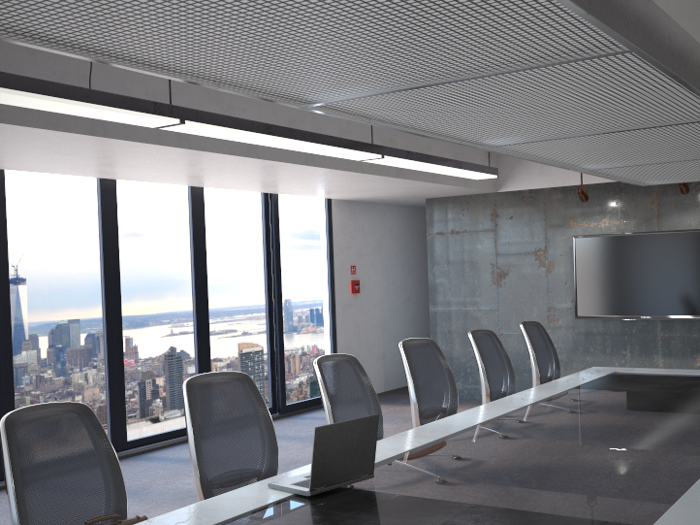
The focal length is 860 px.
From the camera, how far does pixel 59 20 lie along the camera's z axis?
231 cm

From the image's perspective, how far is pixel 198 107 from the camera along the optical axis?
624 cm

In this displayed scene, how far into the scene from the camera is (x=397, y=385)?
39.1 feet

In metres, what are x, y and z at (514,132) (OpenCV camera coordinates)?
(0.84, -0.67, 4.42)

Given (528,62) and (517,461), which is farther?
(517,461)

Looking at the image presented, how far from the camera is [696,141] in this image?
16.3 ft

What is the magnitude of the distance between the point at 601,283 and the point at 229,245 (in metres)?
4.16

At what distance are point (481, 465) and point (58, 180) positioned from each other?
16.9ft

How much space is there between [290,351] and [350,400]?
5.32 metres

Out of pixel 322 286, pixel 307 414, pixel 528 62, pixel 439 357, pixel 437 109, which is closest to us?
pixel 528 62

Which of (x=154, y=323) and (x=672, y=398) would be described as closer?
(x=672, y=398)

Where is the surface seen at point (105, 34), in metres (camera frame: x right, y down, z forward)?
(-0.68, -0.64, 2.44)

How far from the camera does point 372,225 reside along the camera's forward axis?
11.5 metres

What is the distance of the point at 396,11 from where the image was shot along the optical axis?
7.56 feet

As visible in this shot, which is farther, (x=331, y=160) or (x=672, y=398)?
(x=331, y=160)

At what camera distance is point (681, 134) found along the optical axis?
4.67 m

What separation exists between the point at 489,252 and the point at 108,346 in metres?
4.78

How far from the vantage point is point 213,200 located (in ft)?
30.1

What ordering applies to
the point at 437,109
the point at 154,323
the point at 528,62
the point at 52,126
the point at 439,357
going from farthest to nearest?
the point at 154,323 → the point at 439,357 → the point at 52,126 → the point at 437,109 → the point at 528,62

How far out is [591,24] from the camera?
98.0 inches

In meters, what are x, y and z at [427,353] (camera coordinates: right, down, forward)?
(0.52, 0.62, 5.78)

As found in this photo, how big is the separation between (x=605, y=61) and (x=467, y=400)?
801 cm

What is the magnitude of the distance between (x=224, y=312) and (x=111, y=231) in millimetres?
1710
